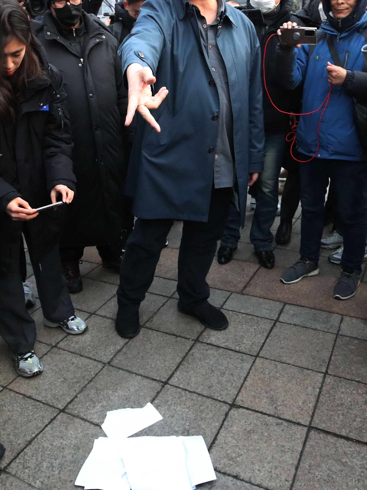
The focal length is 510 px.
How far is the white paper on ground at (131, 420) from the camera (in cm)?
247.7
